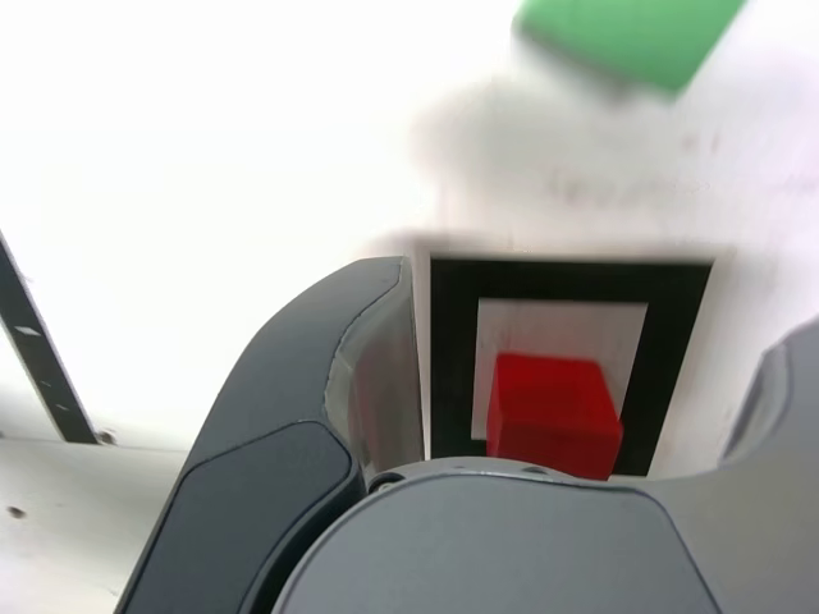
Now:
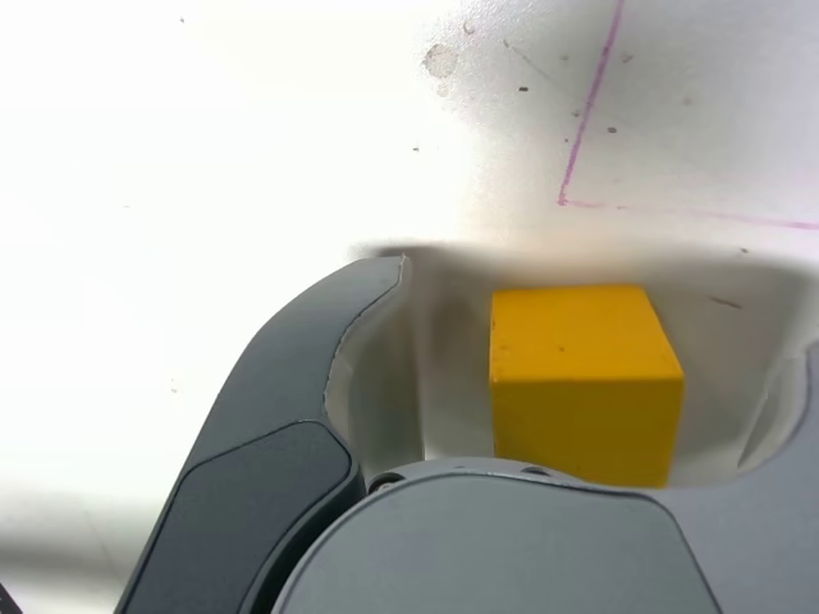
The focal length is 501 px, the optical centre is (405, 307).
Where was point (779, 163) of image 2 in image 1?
out of view
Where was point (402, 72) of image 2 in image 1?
out of view
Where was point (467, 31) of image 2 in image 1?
out of view
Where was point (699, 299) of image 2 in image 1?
out of view
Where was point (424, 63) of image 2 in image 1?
out of view
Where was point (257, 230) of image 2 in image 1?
out of view
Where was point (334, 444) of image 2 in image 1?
on the gripper
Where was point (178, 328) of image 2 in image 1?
out of view
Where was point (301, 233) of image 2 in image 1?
out of view
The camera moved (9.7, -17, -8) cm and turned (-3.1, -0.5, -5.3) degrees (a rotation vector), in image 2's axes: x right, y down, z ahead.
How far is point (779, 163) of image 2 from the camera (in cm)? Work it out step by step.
Same point in image 1: out of view, so can't triangulate
Depth by eye: about 11.4 cm
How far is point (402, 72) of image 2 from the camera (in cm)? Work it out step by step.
Same point in image 1: out of view, so can't triangulate
Depth by eye: about 11.7 cm
